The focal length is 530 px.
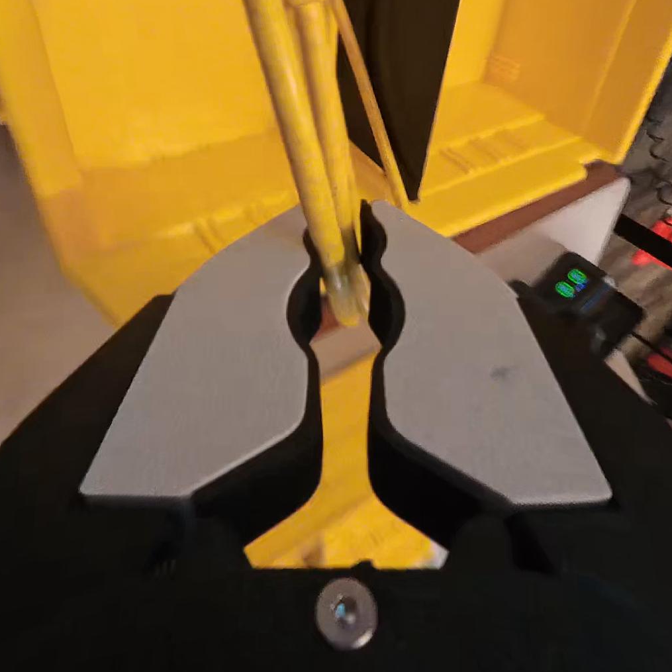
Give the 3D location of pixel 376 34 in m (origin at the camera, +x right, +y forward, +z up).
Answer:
(0.018, 0.219, 0.136)

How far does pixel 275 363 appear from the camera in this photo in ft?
0.27

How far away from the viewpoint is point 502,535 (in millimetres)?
64

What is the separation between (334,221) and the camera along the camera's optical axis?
0.353 feet

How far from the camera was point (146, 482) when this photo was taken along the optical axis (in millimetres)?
70

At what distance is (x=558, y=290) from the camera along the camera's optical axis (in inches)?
21.63

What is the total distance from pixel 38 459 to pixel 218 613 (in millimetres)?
33

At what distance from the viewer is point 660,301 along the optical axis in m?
3.94

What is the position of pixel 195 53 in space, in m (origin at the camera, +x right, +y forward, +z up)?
(-0.062, 0.217, 0.125)

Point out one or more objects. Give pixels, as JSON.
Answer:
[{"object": "yellow cord", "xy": [315, 87]}]

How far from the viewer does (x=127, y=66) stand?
0.21m

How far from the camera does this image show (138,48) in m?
0.20
